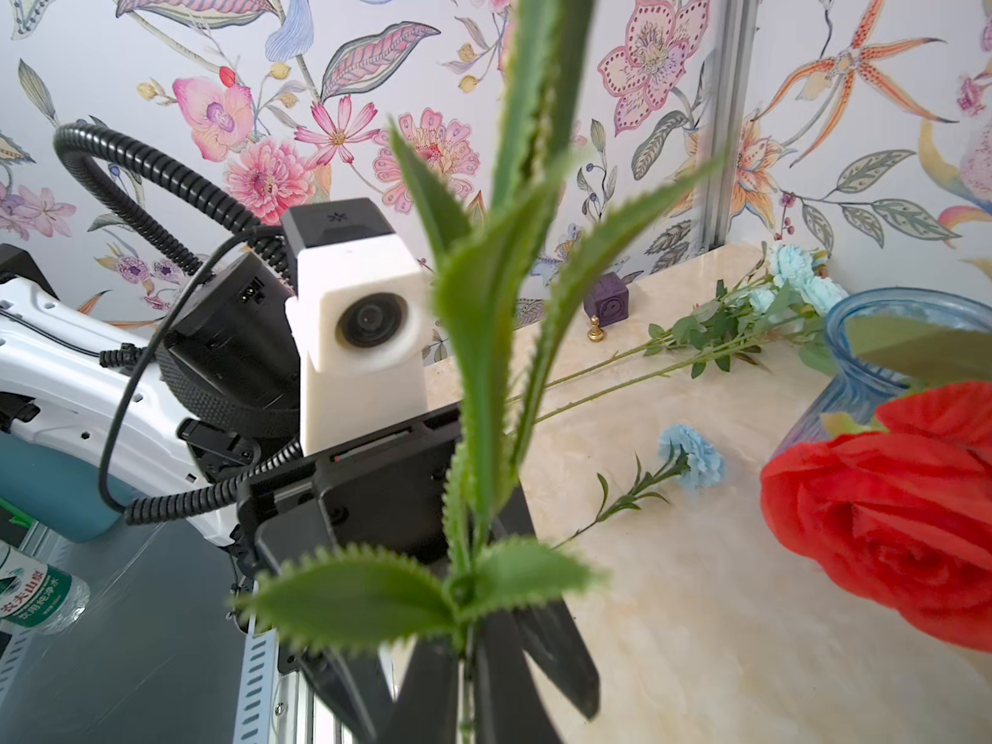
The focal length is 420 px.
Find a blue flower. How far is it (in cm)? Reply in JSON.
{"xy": [708, 466], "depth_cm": 43.6}
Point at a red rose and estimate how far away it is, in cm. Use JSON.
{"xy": [931, 513], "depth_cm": 13.2}
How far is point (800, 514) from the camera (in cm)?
16.3
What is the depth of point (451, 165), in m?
0.613
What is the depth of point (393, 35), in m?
0.506
